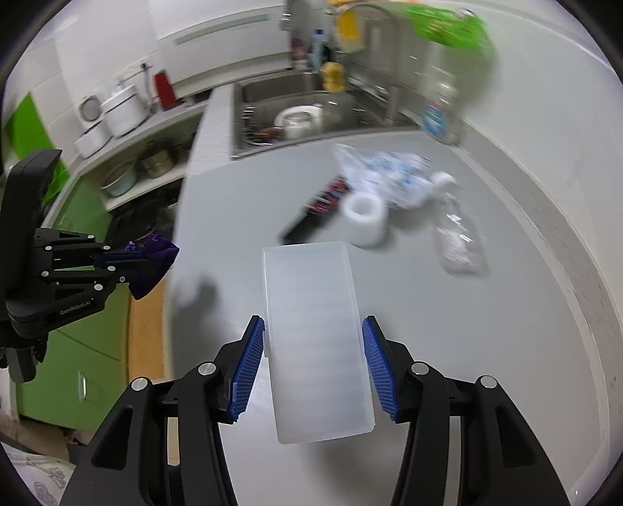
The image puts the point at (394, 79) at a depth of 49 cm.
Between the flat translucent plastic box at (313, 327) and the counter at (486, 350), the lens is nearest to the flat translucent plastic box.
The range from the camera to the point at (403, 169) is 28 cm.
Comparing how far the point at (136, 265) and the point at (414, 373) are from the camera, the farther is the point at (136, 265).
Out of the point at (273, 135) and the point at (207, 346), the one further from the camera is the point at (273, 135).
